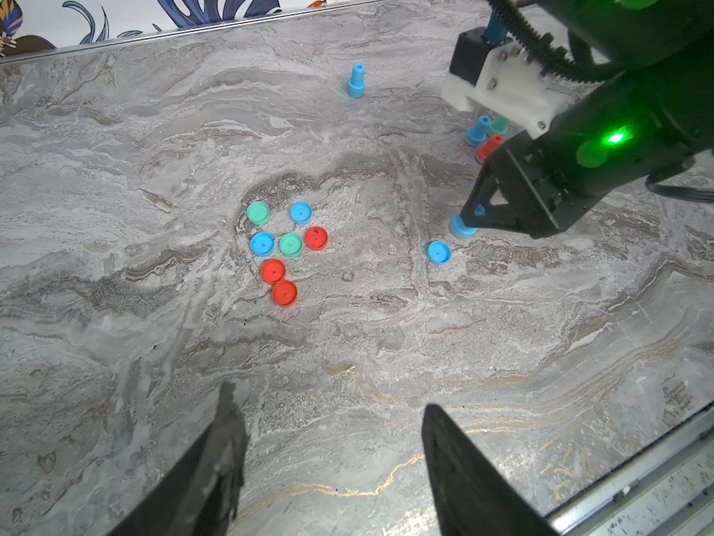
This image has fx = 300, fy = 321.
From the end effector fingertips to the outer red cap seen at (x=317, y=235) it is 26.4 cm.
With respect to the gripper tips, the lateral displacement of the green cap seen at (x=291, y=240) is 4.8 cm to the left.
Distance from the fingertips to the round blue cap seen at (x=439, y=250): 29.0 cm.
In the pointing direction, the distance still to close between the jaws and the green cap seen at (x=291, y=240) is 25.0 cm.
